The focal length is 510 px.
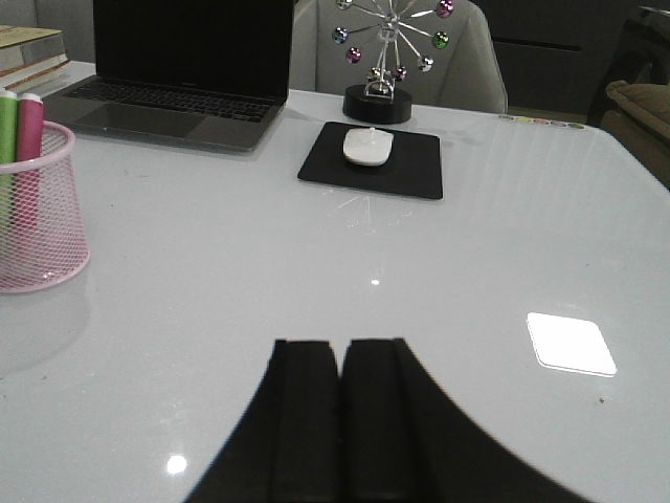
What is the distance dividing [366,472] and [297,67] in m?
0.978

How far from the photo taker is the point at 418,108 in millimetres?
850

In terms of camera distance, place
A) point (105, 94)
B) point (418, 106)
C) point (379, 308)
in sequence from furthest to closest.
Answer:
point (418, 106), point (105, 94), point (379, 308)

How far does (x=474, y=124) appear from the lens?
31.58 inches

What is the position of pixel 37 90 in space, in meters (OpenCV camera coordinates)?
(-0.422, -0.213, 0.746)

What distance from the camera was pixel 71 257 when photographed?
39.0 centimetres

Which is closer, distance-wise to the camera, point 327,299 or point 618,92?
point 327,299

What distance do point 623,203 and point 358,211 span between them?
321mm

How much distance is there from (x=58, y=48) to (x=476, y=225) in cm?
67.2

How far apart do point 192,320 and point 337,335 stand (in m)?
0.103

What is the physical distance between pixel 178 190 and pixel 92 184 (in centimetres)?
8.3

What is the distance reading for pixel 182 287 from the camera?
0.394 m

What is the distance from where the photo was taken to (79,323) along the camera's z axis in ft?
1.156

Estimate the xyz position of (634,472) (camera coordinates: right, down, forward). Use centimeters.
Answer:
(17.1, 13.1, 29.3)

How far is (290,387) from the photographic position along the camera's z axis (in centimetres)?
9.6

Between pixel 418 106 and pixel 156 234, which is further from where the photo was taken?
pixel 418 106

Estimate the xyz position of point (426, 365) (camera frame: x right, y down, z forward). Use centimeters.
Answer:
(6.4, 8.5, 34.8)

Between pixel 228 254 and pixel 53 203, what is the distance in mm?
136

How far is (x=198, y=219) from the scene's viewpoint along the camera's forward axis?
482 mm

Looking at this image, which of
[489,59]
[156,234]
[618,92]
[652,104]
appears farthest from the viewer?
[618,92]

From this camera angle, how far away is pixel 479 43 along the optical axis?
3.048 ft

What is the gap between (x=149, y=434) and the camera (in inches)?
11.21

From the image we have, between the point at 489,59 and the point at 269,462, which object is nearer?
the point at 269,462
